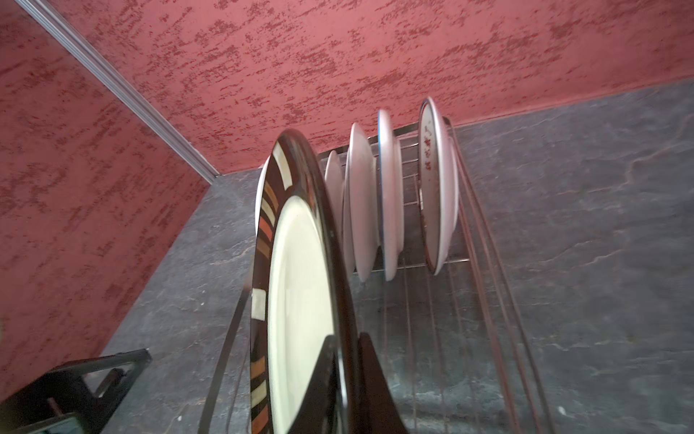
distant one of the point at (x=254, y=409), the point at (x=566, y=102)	point at (x=566, y=102)
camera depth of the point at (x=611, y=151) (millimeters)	354
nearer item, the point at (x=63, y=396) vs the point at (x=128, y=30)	point at (x=63, y=396)
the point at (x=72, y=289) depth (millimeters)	559
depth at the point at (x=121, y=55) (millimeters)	596
